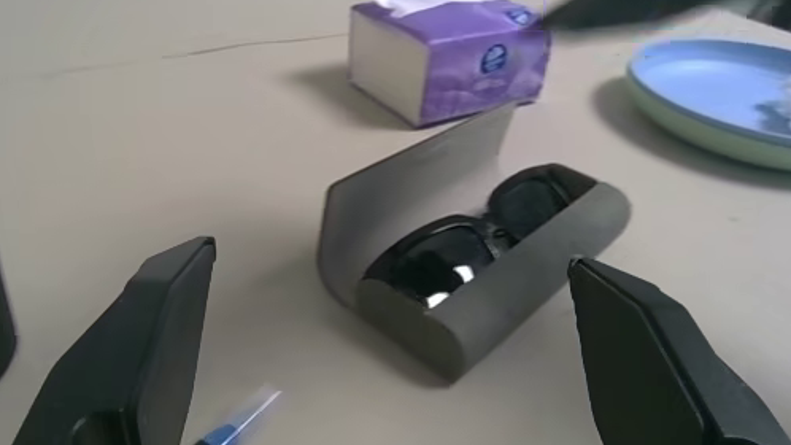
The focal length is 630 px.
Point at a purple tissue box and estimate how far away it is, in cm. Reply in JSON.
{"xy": [443, 62], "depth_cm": 41.5}
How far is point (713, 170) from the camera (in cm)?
42.3
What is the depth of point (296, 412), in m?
0.244
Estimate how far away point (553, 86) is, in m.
0.519
